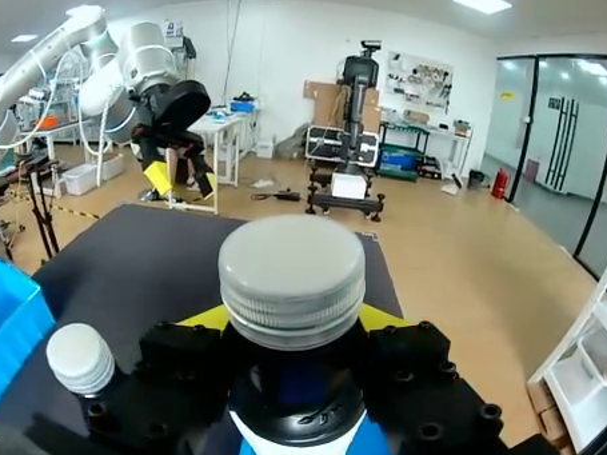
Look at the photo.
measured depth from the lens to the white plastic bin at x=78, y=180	217.4cm.
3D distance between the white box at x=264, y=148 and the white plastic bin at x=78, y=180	260.4cm.
